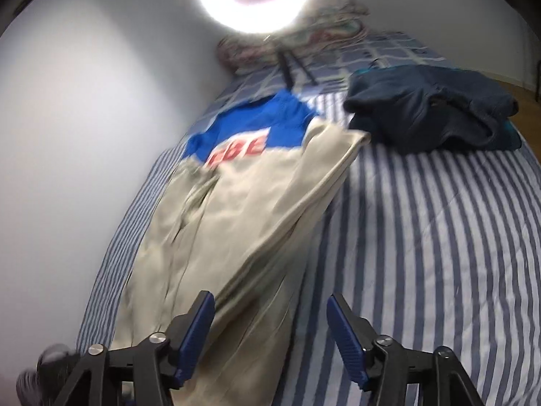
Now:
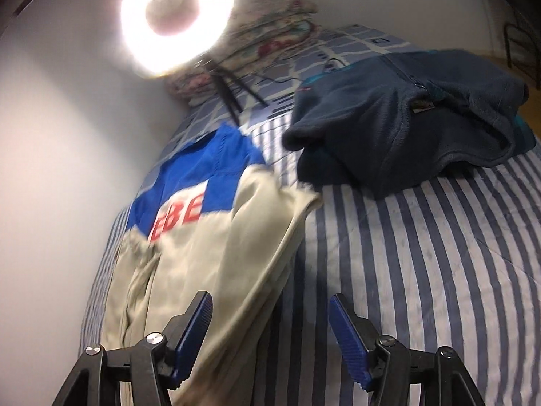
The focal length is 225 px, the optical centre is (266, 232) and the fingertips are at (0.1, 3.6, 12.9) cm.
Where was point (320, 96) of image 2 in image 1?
[369, 84]
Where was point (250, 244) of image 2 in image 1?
[317, 162]
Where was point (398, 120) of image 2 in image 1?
[420, 107]
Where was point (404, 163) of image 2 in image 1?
[421, 133]
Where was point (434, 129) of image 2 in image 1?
[443, 117]
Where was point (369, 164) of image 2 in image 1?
[398, 130]
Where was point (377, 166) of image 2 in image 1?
[403, 132]
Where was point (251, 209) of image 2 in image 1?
[322, 139]
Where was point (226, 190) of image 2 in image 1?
[288, 135]
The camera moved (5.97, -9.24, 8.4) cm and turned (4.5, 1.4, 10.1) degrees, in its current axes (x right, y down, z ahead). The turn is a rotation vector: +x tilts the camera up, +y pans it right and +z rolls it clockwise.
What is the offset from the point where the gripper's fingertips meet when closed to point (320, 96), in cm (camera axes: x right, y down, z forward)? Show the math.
In image 1: (369, 84)
Lens distortion: too large to triangulate
Estimated depth: about 24.2 cm
Right of the camera: about 6.9 cm
Down from the camera: about -17.4 cm
From the fingertips = (right, down, depth) - fingertips = (6.9, -17.4, 24.2) - (0.1, 3.6, 12.9) = (6.8, -21.0, 11.3) cm
Between the fingers? no
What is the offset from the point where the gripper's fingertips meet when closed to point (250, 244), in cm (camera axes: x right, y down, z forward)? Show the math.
In image 1: (317, 162)
Lens distortion: too large to triangulate
Estimated depth: about 16.8 cm
Right of the camera = (x - centre x) * depth / focal length = (250 - 266) * 16.8 / 225 = -1.2 cm
Down from the camera = (y - centre y) * depth / focal length = (244 - 232) * 16.8 / 225 = 0.9 cm
From the fingertips = (right, down, depth) - fingertips = (-1.2, 0.9, 16.8) - (0.1, 3.6, 12.9) = (-1.3, -2.7, 3.9) cm
Between the fingers? no
